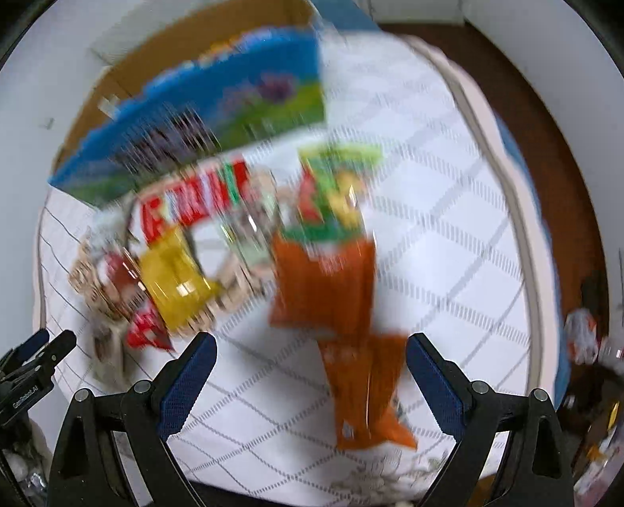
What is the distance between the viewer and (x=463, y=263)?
19.4 cm

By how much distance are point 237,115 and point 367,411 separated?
295mm

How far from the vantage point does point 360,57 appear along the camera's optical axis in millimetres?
238

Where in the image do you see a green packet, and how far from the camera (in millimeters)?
(336, 187), 203 millimeters

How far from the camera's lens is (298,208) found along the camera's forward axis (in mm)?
211

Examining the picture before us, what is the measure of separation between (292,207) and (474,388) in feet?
0.622

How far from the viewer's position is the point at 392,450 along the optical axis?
0.182m

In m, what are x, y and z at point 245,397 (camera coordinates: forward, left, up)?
(0.214, 0.069, -0.146)

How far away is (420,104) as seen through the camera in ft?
0.698

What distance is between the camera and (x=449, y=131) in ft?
0.687

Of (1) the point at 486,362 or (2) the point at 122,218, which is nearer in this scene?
(1) the point at 486,362

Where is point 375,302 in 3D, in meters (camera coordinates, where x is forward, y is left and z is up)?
(0.199, -0.053, -0.041)

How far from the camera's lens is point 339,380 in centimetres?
19.5

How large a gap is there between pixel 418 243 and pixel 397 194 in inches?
1.84

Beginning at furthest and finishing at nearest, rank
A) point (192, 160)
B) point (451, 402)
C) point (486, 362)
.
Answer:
point (192, 160) → point (486, 362) → point (451, 402)

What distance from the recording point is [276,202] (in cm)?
21.9

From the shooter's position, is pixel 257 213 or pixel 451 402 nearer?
pixel 451 402

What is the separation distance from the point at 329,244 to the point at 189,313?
156 mm

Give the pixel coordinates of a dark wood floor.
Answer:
(551, 128)
